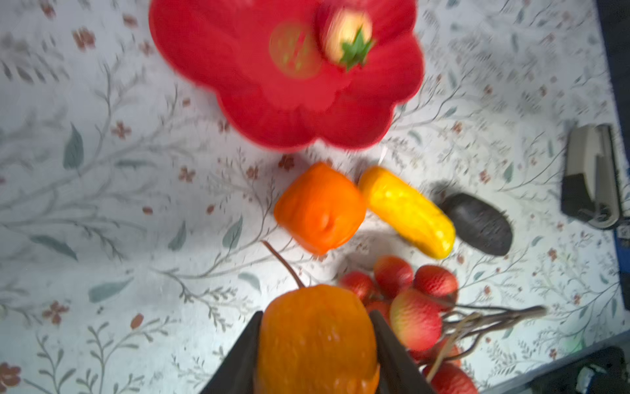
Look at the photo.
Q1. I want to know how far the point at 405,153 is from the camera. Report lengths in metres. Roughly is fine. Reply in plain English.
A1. It's roughly 0.28 m from the lens.

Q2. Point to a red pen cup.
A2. I'd need a view that shows the red pen cup, and this one doesn't.

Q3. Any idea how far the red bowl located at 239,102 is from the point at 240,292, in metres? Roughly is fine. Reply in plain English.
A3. About 0.16 m.

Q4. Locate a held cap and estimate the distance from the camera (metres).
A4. I don't see the held cap anywhere in the frame.

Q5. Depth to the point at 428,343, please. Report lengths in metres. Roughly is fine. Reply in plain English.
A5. Depth: 0.15 m.

